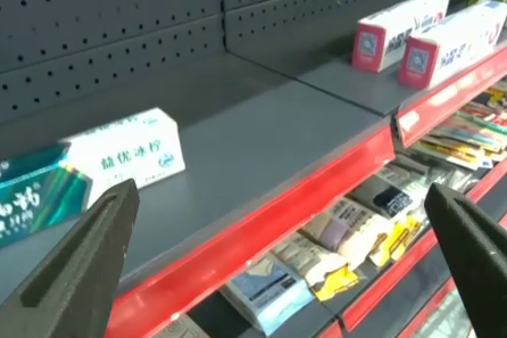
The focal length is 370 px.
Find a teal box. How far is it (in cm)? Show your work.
Pixel: (268, 294)
Edge pixels: (242, 314), (293, 272)
Span in the image = √((293 - 242)² + (314 - 272)²) = 66 px
Real span ≈ 12.7 cm
Depth = focal length · real span / span in the image = 370 · 12.7 / 66 = 71.2 cm
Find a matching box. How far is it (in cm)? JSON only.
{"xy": [457, 41], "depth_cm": 44.9}
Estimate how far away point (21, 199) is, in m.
0.29
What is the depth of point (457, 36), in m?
0.45
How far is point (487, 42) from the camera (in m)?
0.52
